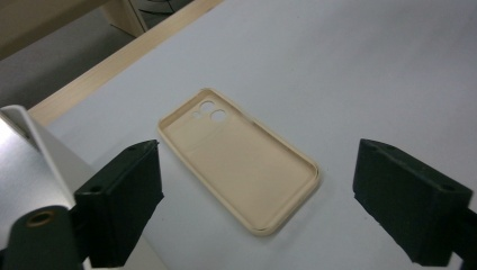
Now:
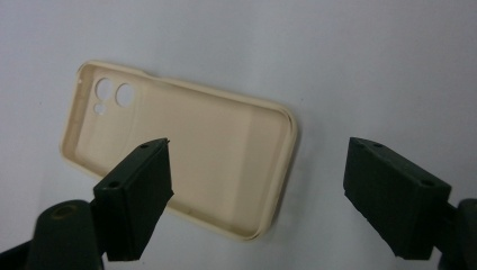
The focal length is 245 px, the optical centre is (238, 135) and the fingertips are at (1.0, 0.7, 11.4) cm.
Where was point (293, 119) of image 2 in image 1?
[319, 174]
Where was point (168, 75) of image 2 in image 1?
[254, 117]
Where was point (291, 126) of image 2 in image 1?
[316, 177]
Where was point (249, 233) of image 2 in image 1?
[256, 228]
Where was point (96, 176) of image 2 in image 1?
[173, 148]
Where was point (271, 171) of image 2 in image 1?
[290, 198]
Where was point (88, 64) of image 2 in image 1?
[208, 89]
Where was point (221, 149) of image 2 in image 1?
[262, 171]
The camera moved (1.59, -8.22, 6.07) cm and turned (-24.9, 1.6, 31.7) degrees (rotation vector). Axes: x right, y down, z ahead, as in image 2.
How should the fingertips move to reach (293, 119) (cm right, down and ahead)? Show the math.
Same point in image 1: (319, 174)
Lens distortion: small
Without the rotation = (319, 174) rotated by (24.9, -1.6, -31.7) degrees = (295, 21)
Disparity in y = 21 - 119 = -98 px
Pixels from centre = 21 - 135 = -114 px
Depth = (focal length * move down - pixels from centre * move ahead) / disparity = (245 * (-8.22) - (-114) * 6.07) / (-98) = (-2013.9 - (-691.98)) / (-98) = -1321.92 / (-98) = 13.5 cm
Right of the camera = (x - centre x) * depth / focal length = (293 - 238) * 13.5 / 245 = 3.0 cm
Down from the camera = (y - centre y) * depth / focal length = (119 - 135) * 13.5 / 245 = -0.9 cm
Offset = (right, down, depth) - fingertips = (3.0, -0.9, 13.5) - (1.0, 0.7, 11.4) = (2.0, -1.6, 2.1) cm
Between the fingers? no
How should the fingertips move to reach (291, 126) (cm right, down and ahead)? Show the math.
Same point in image 1: (316, 177)
Lens distortion: small
Without the rotation = (316, 177) rotated by (24.9, -1.6, -31.7) degrees = (294, 25)
Disparity in y = 25 - 126 = -101 px
Pixels from centre = 25 - 135 = -110 px
Depth = (focal length * move down - pixels from centre * move ahead) / disparity = (245 * (-8.22) - (-110) * 6.07) / (-101) = (-2013.9 - (-667.7)) / (-101) = -1346.2 / (-101) = 13.3 cm
Right of the camera = (x - centre x) * depth / focal length = (291 - 238) * 13.3 / 245 = 2.9 cm
Down from the camera = (y - centre y) * depth / focal length = (126 - 135) * 13.3 / 245 = -0.5 cm
Offset = (right, down, depth) - fingertips = (2.9, -0.5, 13.3) - (1.0, 0.7, 11.4) = (1.9, -1.2, 1.9) cm
Between the fingers? no
